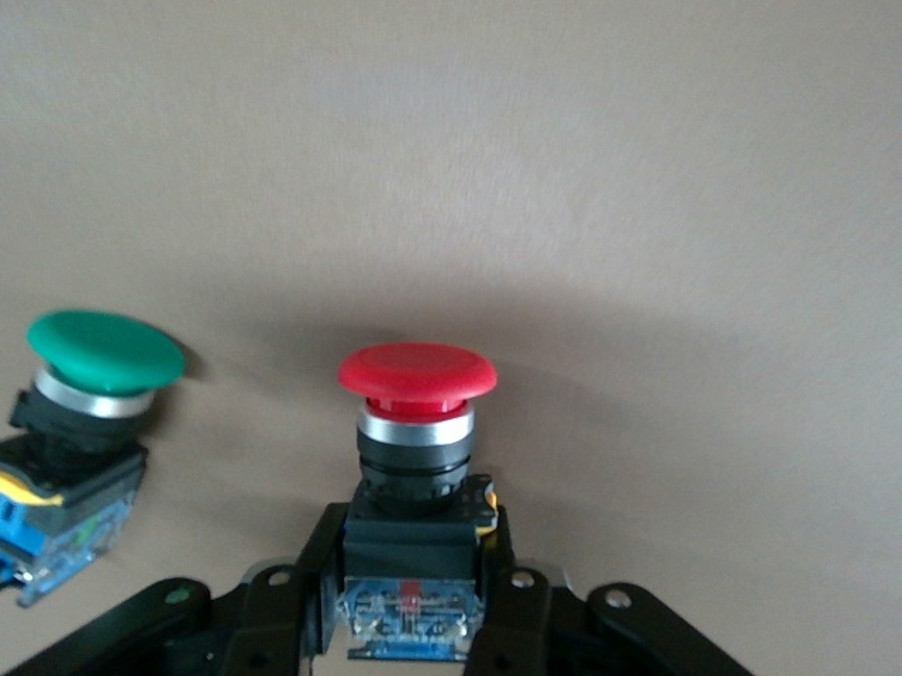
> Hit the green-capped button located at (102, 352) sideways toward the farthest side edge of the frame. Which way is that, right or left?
Right.
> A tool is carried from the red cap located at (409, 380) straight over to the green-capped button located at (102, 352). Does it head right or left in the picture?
Left.
